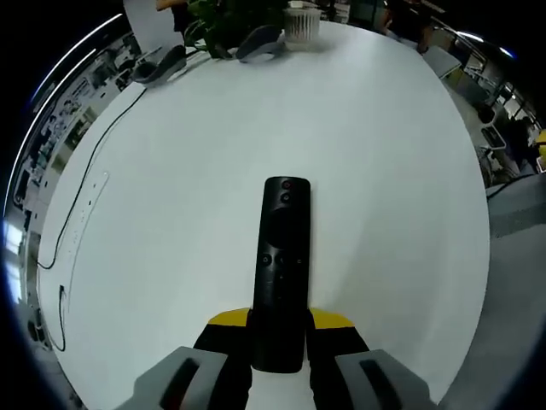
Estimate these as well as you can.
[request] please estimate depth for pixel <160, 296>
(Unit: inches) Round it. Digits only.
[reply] 5
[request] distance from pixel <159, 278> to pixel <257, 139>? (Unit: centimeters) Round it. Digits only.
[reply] 17
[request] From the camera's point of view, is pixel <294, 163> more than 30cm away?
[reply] no
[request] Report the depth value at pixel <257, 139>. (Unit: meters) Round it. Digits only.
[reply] 0.18
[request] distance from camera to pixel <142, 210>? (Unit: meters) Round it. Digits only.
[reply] 0.16
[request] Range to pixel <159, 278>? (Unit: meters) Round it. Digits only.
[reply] 0.13
